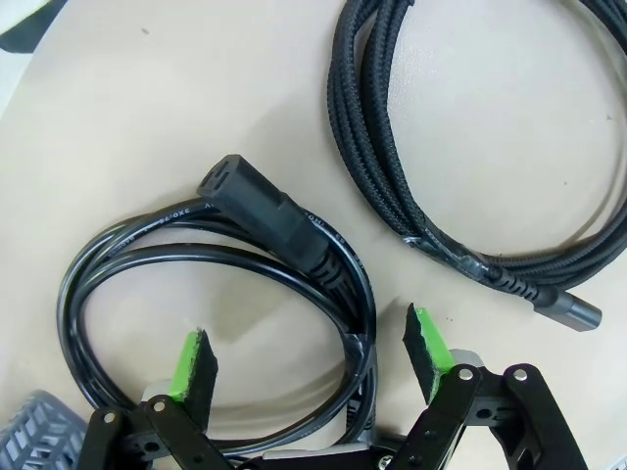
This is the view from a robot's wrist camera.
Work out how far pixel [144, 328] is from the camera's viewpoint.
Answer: Around 15.6 cm.
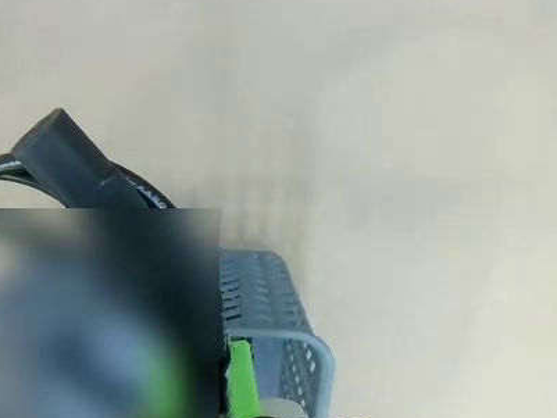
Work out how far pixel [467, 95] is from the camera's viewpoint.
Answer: Around 33.6 cm.
